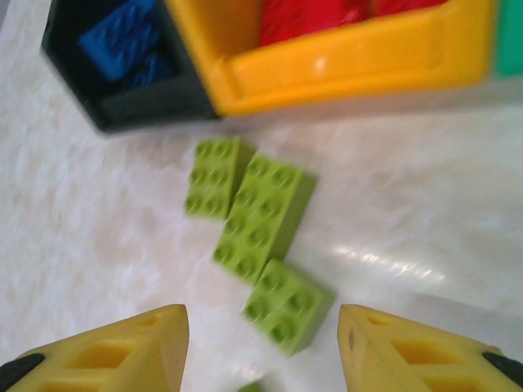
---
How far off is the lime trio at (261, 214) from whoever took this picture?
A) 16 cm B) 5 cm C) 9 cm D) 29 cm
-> A)
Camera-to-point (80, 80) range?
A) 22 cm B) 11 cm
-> A)
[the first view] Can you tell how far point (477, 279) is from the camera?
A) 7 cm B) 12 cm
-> B)
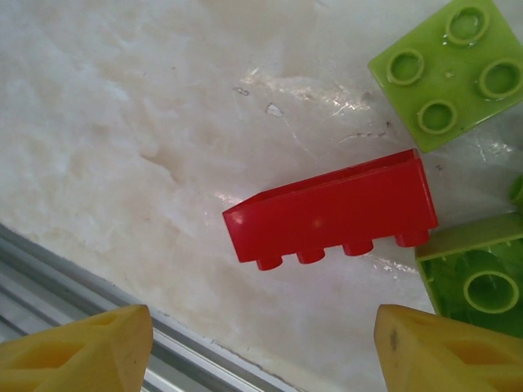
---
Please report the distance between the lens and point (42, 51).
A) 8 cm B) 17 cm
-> B)
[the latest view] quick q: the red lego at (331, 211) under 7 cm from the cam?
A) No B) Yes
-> A)
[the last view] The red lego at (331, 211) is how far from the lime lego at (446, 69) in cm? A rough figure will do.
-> 5 cm
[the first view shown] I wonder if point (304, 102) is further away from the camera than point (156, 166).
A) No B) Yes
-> A)
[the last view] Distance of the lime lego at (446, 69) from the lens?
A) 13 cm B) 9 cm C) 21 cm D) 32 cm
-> B)
